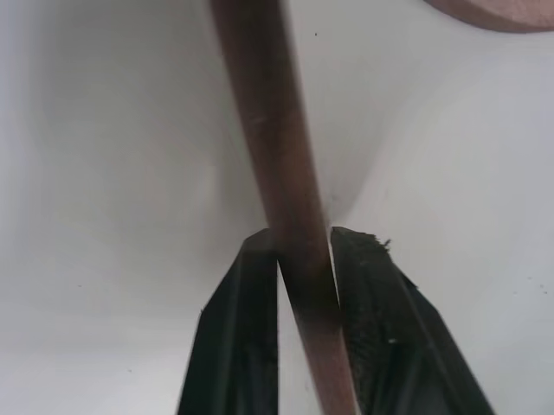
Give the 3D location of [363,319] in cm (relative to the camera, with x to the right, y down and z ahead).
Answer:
(1.7, 2.1, 6.6)

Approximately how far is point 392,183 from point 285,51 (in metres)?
0.069

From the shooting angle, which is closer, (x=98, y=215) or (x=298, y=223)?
(x=298, y=223)

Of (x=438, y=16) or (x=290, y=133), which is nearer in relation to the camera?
(x=290, y=133)

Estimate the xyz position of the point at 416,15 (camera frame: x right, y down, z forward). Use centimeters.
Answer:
(4.0, -5.5, 9.6)

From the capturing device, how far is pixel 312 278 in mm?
83

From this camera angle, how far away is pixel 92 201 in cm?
10.3

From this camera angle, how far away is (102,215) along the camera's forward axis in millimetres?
106

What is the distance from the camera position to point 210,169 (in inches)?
4.05

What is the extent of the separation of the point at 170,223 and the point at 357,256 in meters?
0.062

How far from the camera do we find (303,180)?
7.7 centimetres

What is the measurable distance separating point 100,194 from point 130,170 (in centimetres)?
1.2

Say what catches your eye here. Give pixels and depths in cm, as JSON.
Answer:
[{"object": "pole", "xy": [277, 147], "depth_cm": 7.1}]

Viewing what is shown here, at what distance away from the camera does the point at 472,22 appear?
0.318 ft

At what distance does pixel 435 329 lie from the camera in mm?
62

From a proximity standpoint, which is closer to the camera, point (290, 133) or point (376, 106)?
point (290, 133)

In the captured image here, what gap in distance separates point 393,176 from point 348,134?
2.3 centimetres

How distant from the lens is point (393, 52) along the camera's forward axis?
3.94 inches
